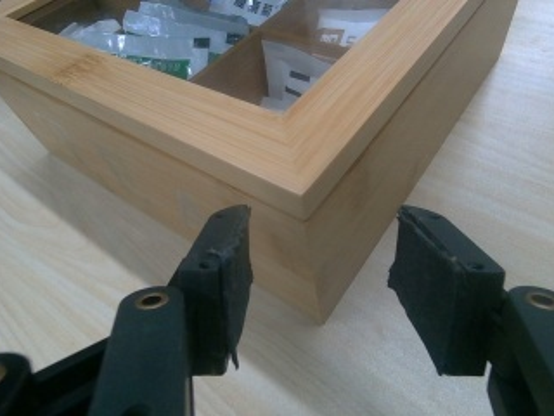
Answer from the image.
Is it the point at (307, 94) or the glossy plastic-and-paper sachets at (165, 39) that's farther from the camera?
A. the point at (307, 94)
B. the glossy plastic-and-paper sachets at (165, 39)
B. the glossy plastic-and-paper sachets at (165, 39)
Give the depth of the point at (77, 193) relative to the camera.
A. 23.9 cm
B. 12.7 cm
A. 23.9 cm
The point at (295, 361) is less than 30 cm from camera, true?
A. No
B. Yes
B. Yes
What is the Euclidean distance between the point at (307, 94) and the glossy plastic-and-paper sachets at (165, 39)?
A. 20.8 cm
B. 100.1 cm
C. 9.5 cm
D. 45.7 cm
C. 9.5 cm
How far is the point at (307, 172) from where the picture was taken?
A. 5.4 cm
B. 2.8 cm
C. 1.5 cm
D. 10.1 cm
D. 10.1 cm
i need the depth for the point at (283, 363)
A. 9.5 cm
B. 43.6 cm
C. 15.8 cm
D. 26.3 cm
C. 15.8 cm
